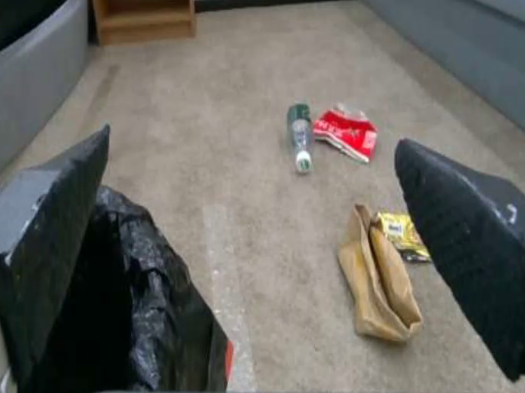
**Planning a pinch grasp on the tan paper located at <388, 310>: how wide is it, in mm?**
85

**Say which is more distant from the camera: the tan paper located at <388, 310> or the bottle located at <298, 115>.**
bottle

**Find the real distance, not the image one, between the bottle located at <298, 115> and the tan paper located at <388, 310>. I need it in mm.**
442

